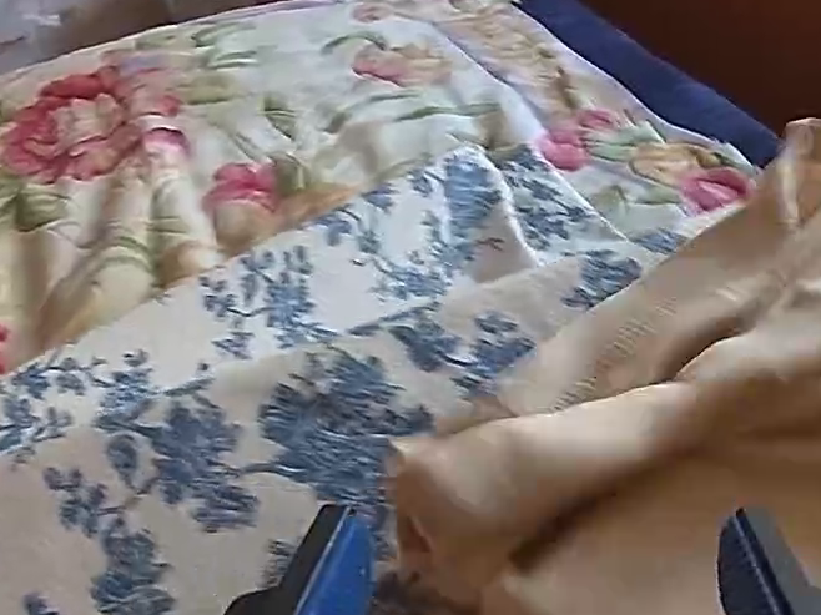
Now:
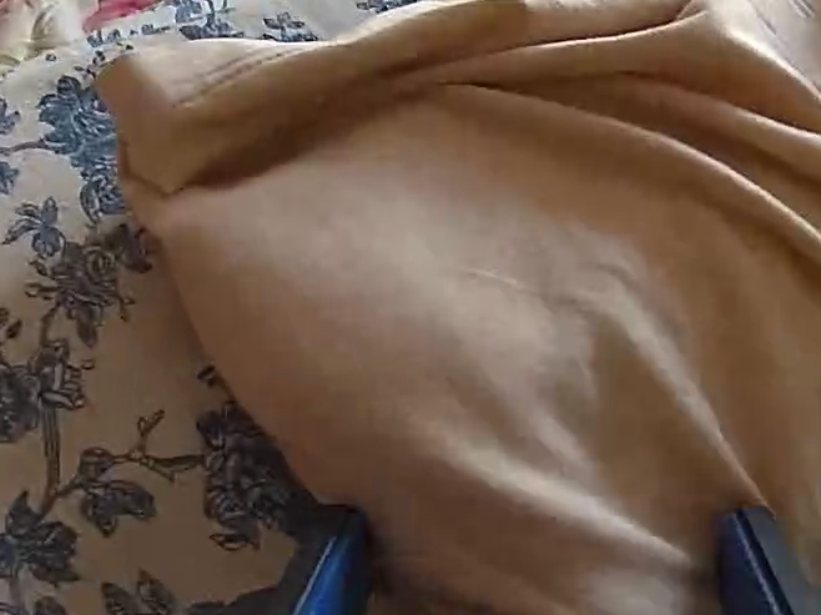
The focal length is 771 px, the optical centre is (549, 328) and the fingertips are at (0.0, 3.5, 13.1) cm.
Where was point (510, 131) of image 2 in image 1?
[790, 478]
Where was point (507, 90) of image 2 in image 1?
[782, 438]
